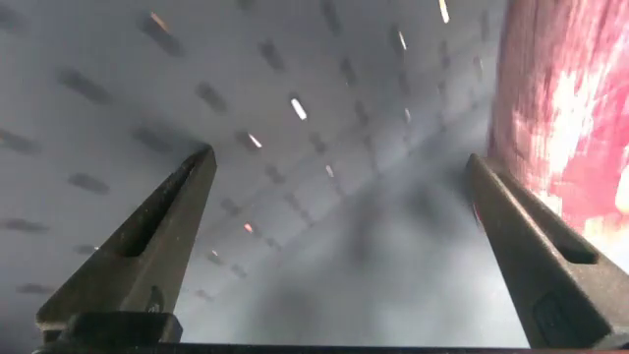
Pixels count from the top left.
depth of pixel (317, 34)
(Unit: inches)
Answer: 4.3 inches
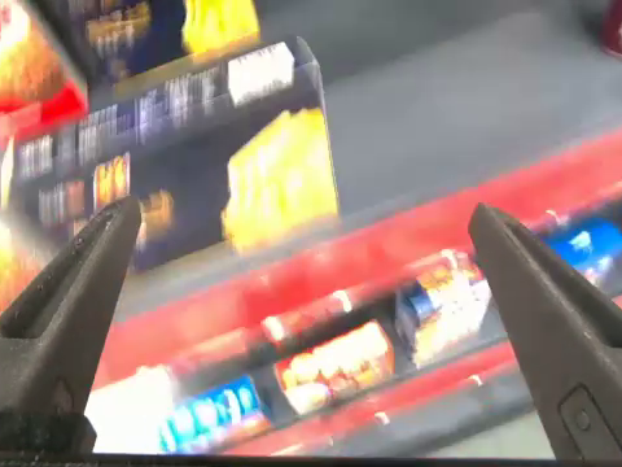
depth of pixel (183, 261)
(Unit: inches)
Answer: 10.4 inches
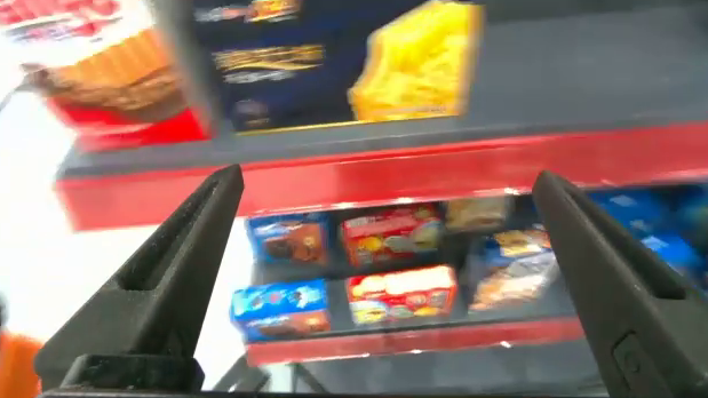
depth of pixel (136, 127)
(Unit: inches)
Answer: 10.2 inches
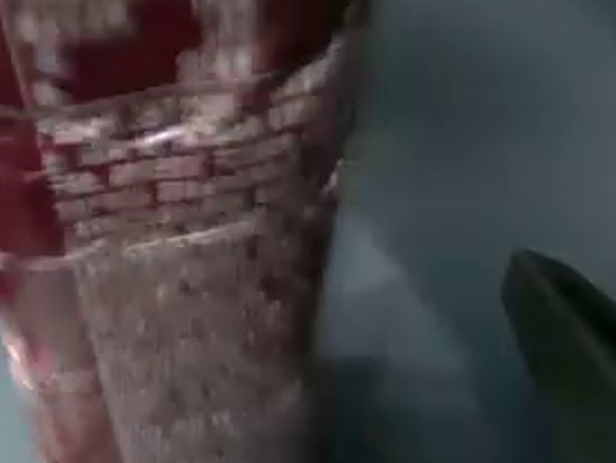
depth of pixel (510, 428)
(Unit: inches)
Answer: 8.3 inches
